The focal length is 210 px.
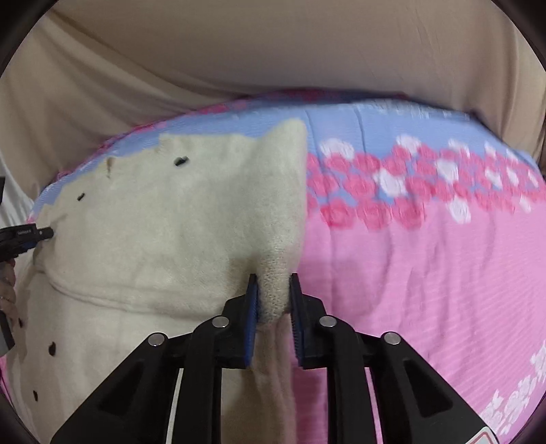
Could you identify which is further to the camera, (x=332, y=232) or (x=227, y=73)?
(x=227, y=73)

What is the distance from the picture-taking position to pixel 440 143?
0.686 ft

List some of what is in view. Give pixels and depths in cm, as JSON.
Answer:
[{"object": "pink sheet", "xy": [427, 273], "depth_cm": 12.4}, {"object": "sweater", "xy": [164, 225], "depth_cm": 17.5}, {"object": "folded sleeve", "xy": [273, 294], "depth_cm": 11.0}]

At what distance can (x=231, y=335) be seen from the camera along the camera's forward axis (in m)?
0.075

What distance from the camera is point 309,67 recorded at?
0.263m

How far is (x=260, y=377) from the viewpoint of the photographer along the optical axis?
92 millimetres

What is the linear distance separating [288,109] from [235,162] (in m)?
0.170

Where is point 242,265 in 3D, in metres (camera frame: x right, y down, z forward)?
(-0.020, 0.023, 0.133)

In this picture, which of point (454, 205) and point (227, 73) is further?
point (227, 73)

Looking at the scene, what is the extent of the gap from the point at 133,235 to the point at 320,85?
36.2cm

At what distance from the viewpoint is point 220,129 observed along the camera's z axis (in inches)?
12.07

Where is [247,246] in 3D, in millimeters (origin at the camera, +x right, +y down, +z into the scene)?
(-17, 11, 136)

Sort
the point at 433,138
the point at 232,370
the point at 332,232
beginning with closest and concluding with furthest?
the point at 232,370 → the point at 332,232 → the point at 433,138

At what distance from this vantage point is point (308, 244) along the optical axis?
0.158m

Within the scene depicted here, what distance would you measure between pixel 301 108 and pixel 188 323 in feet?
1.056

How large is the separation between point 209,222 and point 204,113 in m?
0.342

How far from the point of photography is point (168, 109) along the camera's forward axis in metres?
0.384

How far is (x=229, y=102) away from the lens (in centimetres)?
38.7
